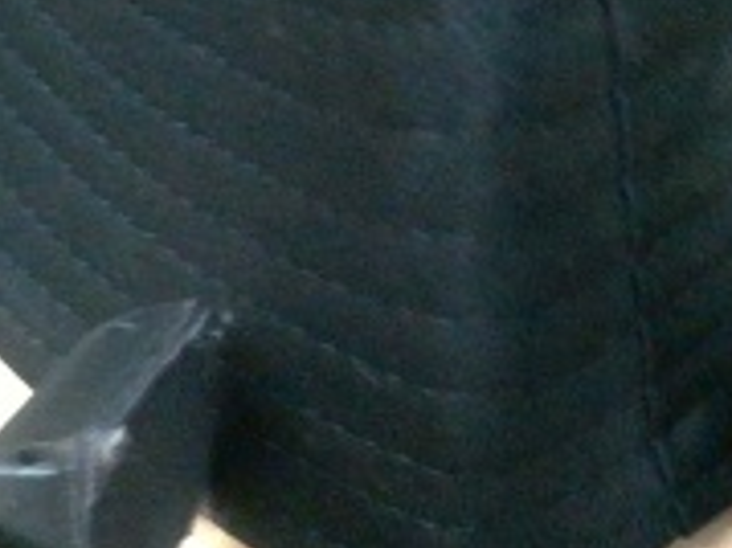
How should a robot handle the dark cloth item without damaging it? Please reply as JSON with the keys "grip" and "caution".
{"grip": "pinch a fold or edge gently", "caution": "avoid pulling hard on the stitching"}
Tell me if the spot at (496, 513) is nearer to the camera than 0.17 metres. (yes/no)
yes
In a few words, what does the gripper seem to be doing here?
Handling a dark stitched fabric item
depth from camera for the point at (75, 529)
approximately 0.066 metres
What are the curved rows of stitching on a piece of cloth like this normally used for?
Rows of stitching like these normally hold layers of fabric together and help stiffen them.
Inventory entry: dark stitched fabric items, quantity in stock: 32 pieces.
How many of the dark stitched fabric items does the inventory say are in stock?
The inventory lists 32 pieces in stock.
